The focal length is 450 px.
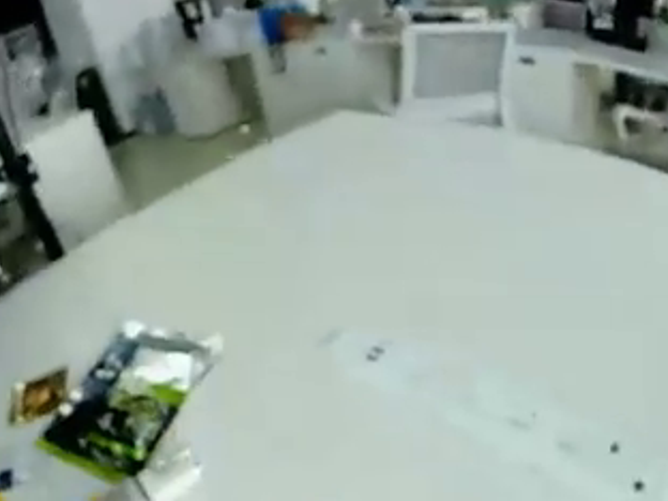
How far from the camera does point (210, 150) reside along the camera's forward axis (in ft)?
10.274

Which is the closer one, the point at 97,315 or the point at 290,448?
the point at 290,448

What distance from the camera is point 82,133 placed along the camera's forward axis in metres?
1.681

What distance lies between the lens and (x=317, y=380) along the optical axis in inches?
13.08

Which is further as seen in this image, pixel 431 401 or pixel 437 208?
pixel 437 208

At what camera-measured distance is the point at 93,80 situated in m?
3.431

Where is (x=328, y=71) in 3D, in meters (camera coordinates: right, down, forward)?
(0.011, -1.016, 2.457)

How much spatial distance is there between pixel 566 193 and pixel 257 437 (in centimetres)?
49.7

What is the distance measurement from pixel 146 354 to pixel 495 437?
29.7 centimetres

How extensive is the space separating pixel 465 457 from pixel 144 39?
393.3cm

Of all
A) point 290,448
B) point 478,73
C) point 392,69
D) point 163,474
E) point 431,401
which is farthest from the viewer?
point 392,69

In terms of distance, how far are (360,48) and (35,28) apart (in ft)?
11.433

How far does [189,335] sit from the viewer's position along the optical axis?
15.52 inches

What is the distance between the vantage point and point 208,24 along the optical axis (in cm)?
295.9

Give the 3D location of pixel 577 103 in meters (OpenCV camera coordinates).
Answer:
(1.185, -0.719, 1.873)

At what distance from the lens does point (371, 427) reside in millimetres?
290

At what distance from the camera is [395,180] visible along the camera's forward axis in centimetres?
62.4

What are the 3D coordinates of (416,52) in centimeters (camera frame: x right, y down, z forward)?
(30.3, -66.6, 142.1)

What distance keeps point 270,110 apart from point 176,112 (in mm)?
1071

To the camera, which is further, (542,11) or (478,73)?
(542,11)

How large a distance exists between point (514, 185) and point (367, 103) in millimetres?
2030

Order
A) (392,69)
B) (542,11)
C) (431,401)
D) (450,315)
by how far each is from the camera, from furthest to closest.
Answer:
(542,11)
(392,69)
(450,315)
(431,401)

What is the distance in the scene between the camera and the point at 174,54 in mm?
3244
